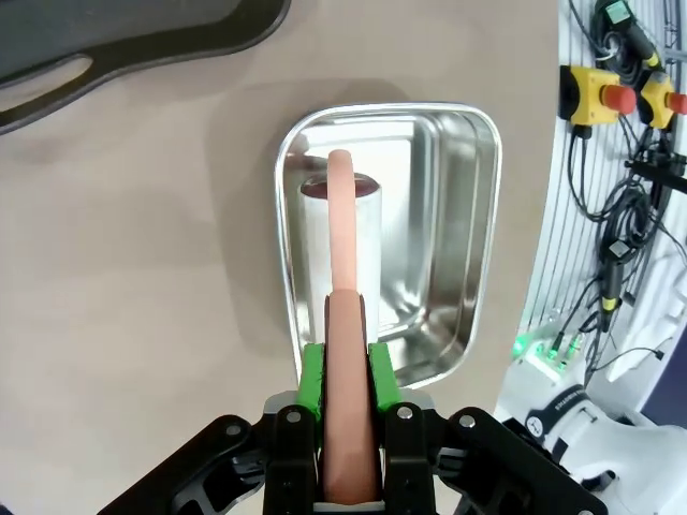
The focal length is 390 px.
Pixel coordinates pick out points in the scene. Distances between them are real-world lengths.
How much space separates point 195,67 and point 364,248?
0.13 meters

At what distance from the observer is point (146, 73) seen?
0.17m

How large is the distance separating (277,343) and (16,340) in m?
0.19

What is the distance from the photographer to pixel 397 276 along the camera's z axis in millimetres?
285

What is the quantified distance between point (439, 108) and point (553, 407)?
1.854 feet

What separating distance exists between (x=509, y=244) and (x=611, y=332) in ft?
2.29

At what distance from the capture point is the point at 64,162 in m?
0.17

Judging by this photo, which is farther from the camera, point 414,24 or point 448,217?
point 448,217

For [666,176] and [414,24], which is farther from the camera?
[666,176]

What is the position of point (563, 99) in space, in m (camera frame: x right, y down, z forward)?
(0.303, -0.226, 0.443)

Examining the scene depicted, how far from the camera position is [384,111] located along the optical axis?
17.3 cm

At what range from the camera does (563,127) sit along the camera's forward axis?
47.0 cm

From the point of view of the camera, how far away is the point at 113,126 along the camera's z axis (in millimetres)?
175

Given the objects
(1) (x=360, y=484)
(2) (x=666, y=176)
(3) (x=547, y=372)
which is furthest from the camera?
(3) (x=547, y=372)

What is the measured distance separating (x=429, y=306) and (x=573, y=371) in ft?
1.55

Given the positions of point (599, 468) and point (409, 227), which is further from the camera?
point (599, 468)

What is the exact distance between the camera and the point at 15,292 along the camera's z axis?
185 millimetres

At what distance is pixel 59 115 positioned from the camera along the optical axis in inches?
6.29

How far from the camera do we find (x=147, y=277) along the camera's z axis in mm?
218

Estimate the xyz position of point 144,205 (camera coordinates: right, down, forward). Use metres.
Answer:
(-0.112, -0.033, 0.200)

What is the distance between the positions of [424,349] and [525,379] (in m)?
0.44

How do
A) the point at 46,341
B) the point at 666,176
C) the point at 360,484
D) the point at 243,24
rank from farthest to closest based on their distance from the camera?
the point at 666,176 → the point at 46,341 → the point at 243,24 → the point at 360,484

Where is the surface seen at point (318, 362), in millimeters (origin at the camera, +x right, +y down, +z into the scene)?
(-8, 34, 133)
